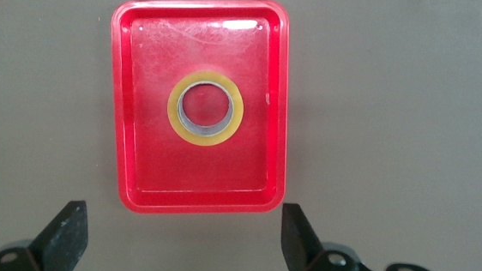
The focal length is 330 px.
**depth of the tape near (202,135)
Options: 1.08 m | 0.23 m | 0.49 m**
0.49 m

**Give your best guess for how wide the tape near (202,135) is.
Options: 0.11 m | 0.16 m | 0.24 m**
0.11 m

